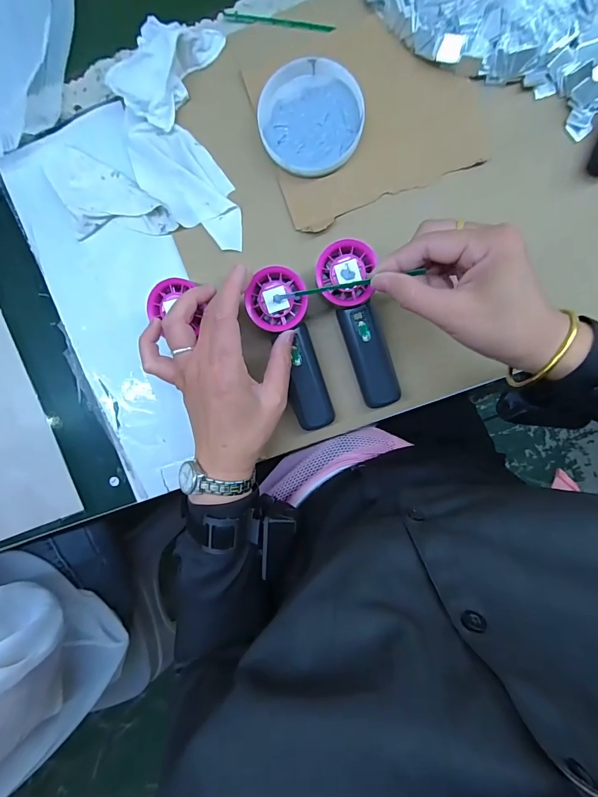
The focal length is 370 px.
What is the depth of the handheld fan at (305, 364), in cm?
35.6
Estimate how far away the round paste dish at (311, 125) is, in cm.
36.6
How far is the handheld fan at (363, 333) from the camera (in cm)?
36.1
